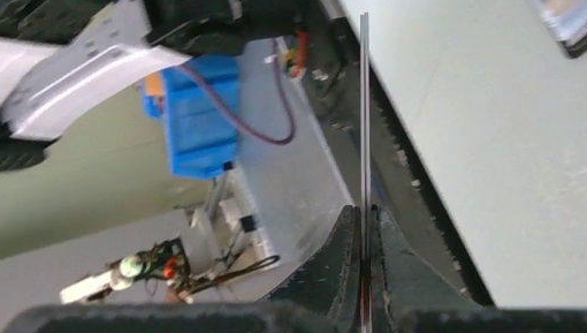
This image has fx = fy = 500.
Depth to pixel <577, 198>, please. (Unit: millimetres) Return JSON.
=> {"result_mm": 269}
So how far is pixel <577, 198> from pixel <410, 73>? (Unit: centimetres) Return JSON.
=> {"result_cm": 16.6}
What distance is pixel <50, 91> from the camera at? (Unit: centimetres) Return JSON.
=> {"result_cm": 49.3}
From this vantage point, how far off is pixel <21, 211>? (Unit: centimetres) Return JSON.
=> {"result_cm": 190.4}
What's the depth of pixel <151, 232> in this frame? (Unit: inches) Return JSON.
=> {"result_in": 86.8}
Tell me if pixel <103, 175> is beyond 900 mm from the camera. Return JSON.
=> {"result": true}
